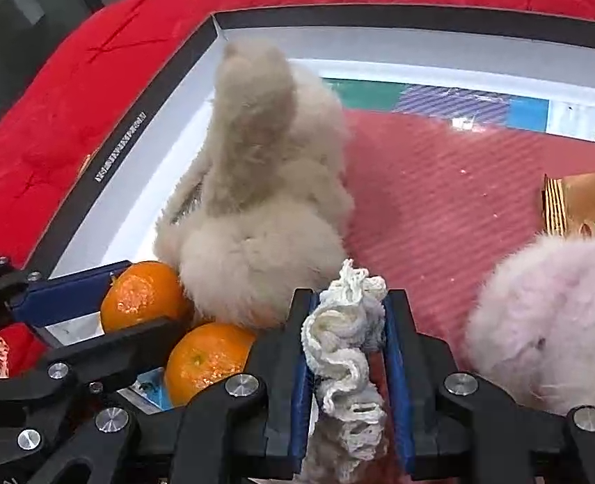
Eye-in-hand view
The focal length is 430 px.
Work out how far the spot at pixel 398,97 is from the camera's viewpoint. 7.6 inches
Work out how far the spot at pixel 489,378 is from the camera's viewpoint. 4.3 inches
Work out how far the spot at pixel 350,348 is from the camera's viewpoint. 3.7 inches
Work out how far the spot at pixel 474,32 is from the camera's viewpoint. 6.8 inches
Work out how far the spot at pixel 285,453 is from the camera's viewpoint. 2.8 inches
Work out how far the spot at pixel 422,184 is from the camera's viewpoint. 6.6 inches
